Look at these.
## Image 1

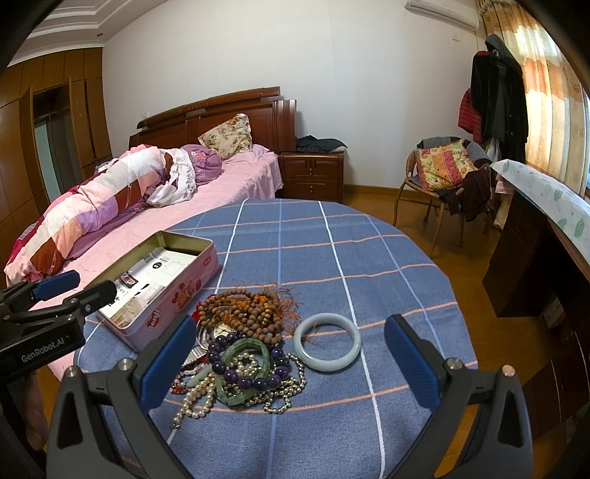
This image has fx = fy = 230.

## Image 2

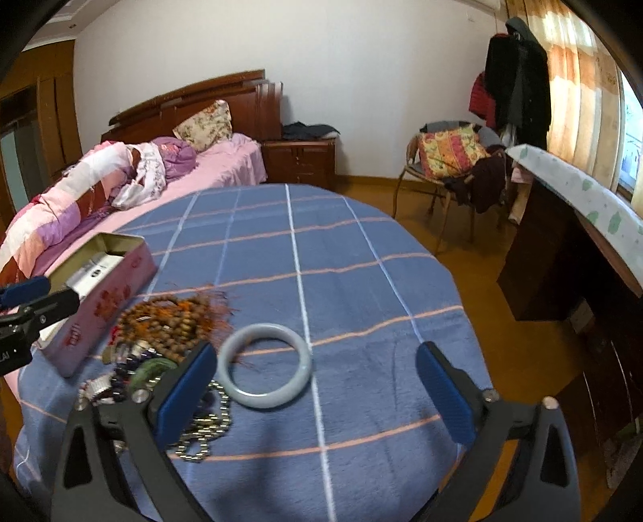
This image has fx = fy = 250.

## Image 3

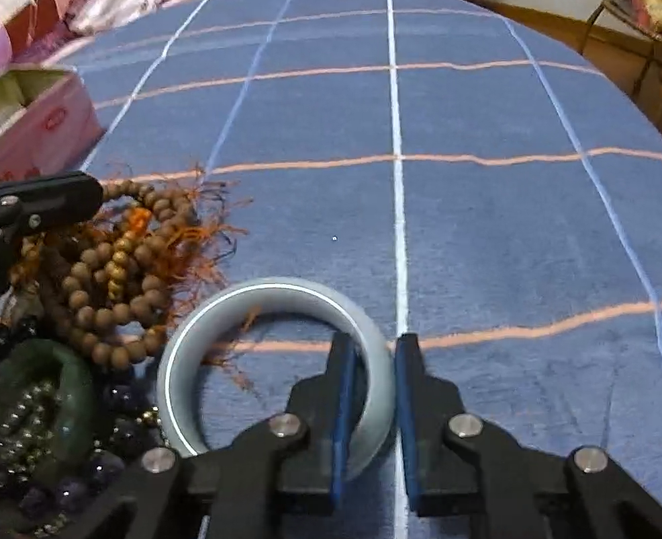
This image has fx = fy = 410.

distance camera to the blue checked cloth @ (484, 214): 155 mm
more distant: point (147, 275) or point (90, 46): Point (90, 46)
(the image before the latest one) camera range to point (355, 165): 2015 mm
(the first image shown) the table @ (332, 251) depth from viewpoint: 372 mm
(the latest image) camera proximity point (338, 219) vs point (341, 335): Point (341, 335)
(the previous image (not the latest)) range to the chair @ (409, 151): 1289 mm
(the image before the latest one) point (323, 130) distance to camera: 1657 mm
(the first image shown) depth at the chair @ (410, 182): 1248 mm
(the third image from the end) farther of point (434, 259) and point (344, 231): Point (434, 259)
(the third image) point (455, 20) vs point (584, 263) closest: Point (584, 263)
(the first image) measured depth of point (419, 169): 1257 mm
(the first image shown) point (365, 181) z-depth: 2098 mm
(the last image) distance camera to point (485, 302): 133 mm
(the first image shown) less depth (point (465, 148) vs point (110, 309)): Point (110, 309)
